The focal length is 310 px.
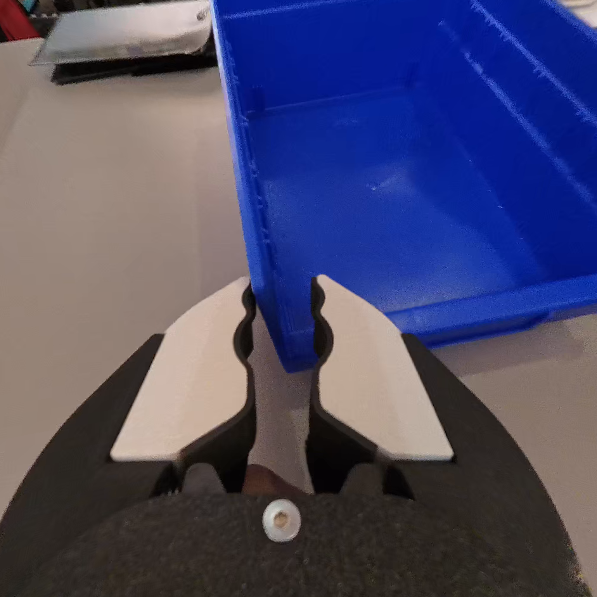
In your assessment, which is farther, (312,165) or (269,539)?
(312,165)

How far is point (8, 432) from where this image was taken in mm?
184

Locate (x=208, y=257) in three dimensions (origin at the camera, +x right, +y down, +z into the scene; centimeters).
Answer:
(-7.1, -3.2, 24.2)

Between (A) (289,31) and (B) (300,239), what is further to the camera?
(A) (289,31)

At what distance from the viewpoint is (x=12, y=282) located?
0.770ft

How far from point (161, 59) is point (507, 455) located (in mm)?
476

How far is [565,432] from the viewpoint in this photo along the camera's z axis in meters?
0.18

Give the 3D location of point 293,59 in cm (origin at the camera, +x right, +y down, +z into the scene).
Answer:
(-0.5, -21.9, 29.1)

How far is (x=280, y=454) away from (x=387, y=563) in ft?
0.48

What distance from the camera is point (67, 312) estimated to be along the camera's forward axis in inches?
8.75

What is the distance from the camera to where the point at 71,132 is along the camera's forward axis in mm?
318

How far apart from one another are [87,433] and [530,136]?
11.53 inches

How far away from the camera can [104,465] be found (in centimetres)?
5.8

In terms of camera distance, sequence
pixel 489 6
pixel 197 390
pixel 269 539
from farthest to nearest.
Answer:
pixel 489 6 → pixel 197 390 → pixel 269 539

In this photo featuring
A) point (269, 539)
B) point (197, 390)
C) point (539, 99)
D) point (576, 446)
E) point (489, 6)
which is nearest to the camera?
point (269, 539)

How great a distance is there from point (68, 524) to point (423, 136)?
347 mm

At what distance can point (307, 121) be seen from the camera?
312mm

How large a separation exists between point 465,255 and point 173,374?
8.95 inches

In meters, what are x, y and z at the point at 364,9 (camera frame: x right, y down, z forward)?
(0.056, -0.245, 0.271)

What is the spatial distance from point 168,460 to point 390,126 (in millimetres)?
334

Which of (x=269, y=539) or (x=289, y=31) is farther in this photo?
(x=289, y=31)

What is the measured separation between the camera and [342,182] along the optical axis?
27.4 centimetres

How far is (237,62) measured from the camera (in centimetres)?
28.3
